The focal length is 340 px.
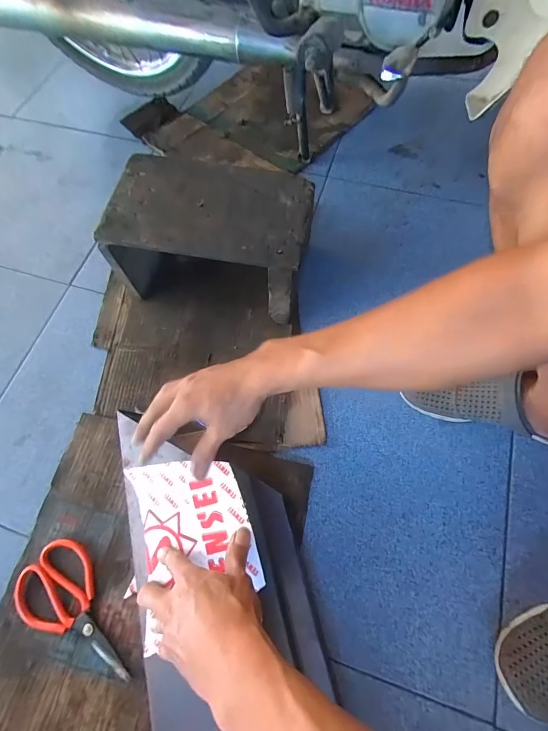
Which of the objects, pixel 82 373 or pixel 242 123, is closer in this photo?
pixel 82 373

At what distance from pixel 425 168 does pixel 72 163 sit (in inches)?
31.34

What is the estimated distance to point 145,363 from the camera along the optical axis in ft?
1.878

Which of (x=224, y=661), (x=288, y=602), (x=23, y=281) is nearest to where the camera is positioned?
(x=224, y=661)

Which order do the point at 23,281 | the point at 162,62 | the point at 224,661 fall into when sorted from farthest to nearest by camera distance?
1. the point at 162,62
2. the point at 23,281
3. the point at 224,661

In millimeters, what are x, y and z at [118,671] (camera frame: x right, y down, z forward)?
(-189, 372, 415)

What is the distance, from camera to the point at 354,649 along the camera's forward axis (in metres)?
0.425

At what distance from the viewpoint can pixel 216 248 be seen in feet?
1.544

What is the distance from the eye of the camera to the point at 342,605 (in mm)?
442

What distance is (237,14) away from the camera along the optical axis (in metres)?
0.576

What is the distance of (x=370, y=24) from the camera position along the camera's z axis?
46.9cm

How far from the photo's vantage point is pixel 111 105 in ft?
2.821

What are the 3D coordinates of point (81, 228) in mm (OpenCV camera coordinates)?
(-392, -280, 698)

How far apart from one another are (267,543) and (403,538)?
0.613 ft

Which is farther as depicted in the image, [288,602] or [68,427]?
[68,427]

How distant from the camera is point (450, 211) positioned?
67.7 cm

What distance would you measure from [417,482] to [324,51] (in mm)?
584

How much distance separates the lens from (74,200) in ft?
2.420

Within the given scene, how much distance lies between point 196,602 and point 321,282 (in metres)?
0.508

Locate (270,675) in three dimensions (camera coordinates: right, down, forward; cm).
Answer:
(-0.2, 19.5, 21.5)

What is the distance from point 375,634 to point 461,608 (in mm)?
115

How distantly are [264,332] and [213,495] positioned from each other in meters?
0.291
